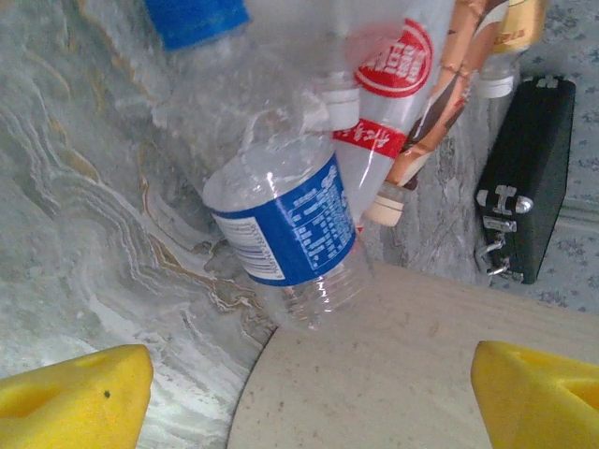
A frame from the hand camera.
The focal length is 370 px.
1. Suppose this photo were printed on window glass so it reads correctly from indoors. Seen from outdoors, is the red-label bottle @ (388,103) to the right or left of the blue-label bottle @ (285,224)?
left
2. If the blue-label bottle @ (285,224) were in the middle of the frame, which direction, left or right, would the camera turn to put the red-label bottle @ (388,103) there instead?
right
